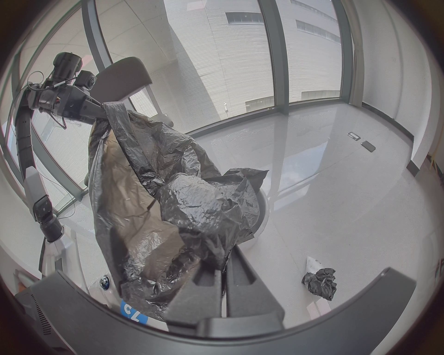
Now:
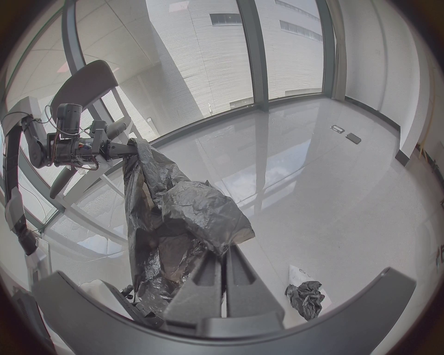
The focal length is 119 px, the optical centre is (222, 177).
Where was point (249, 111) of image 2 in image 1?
[270, 113]
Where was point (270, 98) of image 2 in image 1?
[290, 101]
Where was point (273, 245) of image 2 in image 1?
[293, 238]
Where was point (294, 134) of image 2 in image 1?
[313, 139]
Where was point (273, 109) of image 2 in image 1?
[293, 113]
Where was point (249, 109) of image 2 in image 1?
[269, 111]
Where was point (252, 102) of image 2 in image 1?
[271, 104]
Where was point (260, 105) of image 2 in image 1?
[280, 108]
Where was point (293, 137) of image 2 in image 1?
[313, 142]
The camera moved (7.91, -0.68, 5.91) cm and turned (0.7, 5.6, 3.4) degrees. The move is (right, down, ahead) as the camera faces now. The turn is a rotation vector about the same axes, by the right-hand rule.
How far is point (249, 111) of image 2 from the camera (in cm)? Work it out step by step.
In image 1: (270, 113)
Lens distortion: too large to triangulate
Depth ≈ 116.2 cm
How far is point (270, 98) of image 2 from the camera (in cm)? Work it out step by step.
In image 1: (290, 101)
Lens distortion: too large to triangulate
Depth ≈ 120.9 cm
